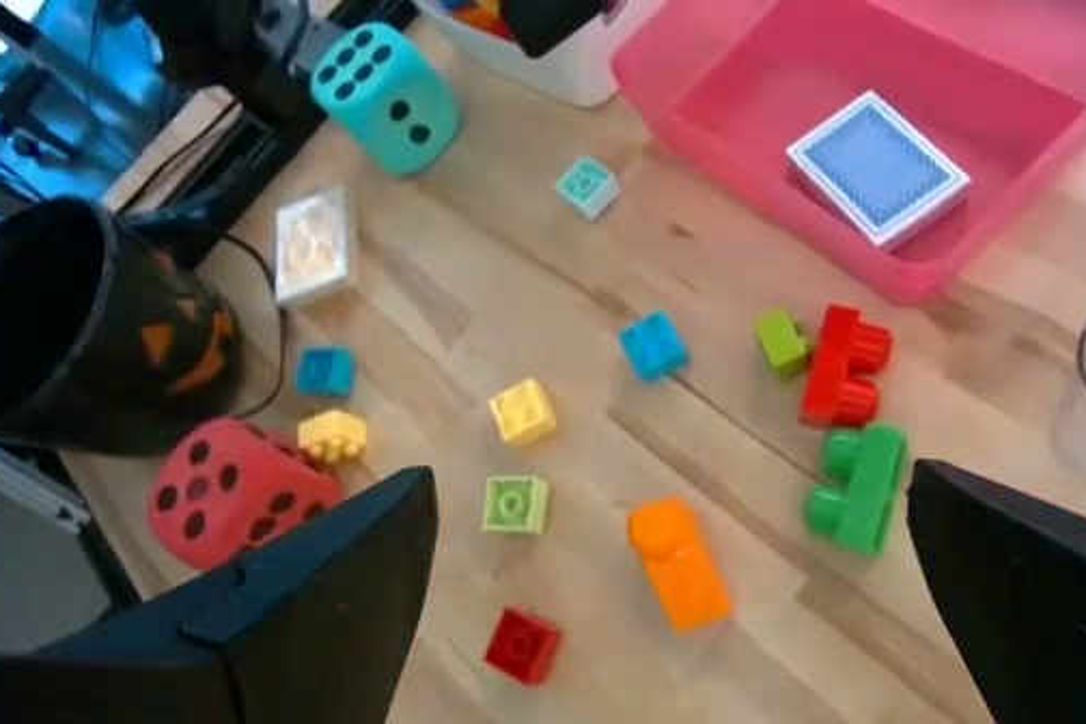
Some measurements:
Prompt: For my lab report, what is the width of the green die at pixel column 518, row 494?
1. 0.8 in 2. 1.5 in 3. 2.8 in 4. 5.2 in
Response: 2.

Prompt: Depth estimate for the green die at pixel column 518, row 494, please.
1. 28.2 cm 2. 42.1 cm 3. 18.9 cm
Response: 2.

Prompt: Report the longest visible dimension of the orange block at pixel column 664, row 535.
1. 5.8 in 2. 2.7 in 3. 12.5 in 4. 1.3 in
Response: 2.

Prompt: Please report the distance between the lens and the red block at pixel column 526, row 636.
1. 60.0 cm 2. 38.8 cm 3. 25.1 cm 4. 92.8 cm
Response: 2.

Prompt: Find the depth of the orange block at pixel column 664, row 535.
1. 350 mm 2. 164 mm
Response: 1.

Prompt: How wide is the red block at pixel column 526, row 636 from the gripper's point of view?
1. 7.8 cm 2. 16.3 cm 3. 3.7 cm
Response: 3.

